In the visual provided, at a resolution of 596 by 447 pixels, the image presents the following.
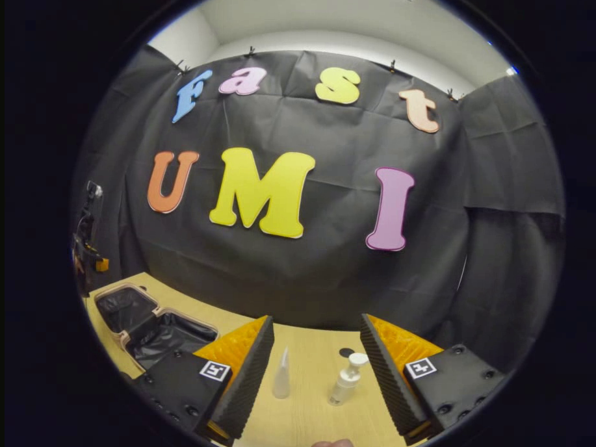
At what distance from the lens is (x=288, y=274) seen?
2.363 ft

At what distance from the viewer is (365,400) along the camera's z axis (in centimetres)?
33.0

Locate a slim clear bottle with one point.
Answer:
(281,377)

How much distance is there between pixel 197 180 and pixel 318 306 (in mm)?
724

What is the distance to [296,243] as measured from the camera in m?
0.72

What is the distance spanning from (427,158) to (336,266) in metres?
0.58

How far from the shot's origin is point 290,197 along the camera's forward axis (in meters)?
0.72

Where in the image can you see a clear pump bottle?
[347,381]

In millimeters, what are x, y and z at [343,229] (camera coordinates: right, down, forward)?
(151, 21, 698)

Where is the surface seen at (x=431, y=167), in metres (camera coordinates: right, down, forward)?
(0.507, -0.263, 0.690)

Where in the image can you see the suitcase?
[151,324]

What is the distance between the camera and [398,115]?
70.4 centimetres

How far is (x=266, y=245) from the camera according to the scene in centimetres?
73.0

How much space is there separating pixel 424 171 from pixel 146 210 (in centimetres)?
119.8

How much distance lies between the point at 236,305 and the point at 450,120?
1323 mm

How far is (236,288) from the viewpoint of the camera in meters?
0.77

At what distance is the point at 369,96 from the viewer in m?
0.70
